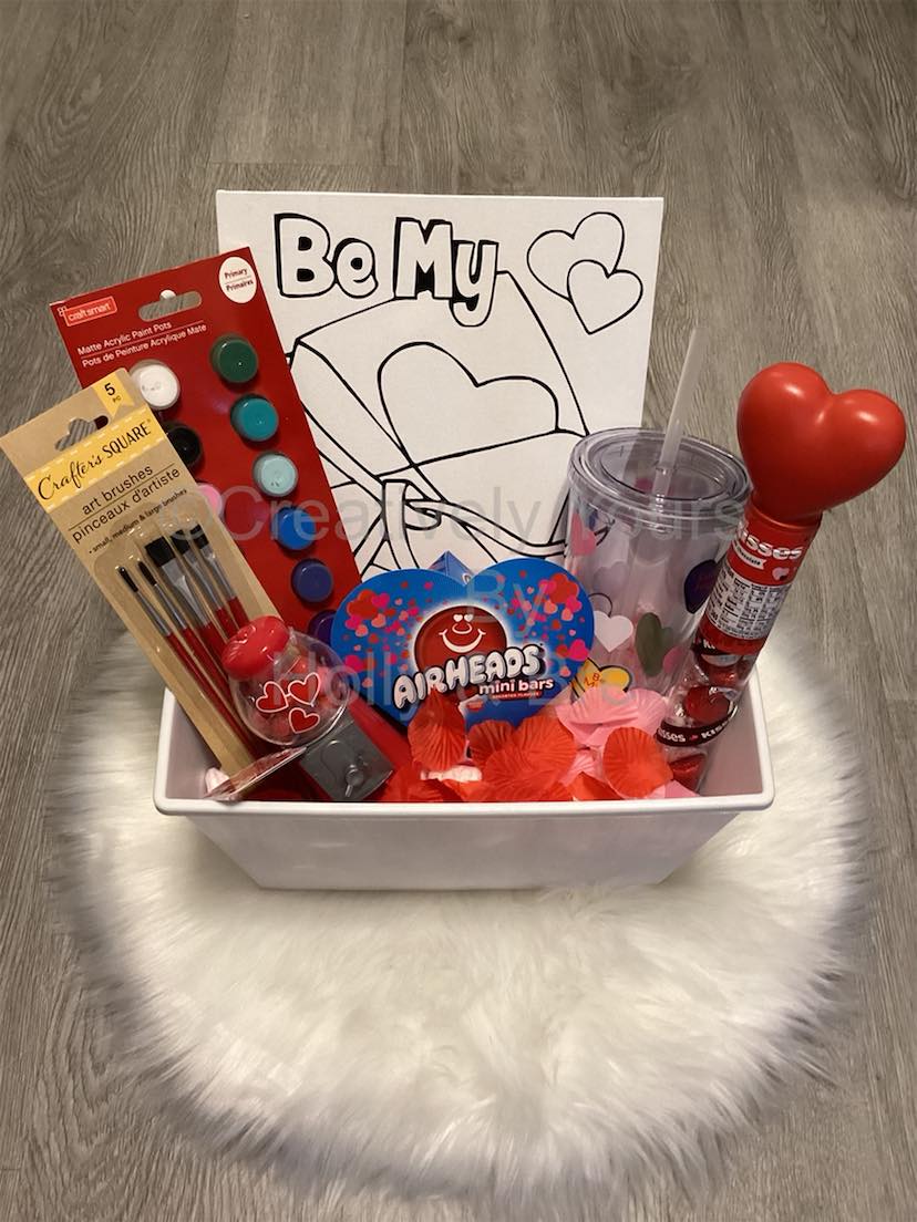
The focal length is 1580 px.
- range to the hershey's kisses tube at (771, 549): 65.3 cm.
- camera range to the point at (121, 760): 83.3 cm.
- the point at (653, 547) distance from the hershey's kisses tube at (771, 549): 11.3 cm.
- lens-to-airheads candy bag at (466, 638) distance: 74.1 cm.
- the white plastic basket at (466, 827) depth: 68.3 cm.
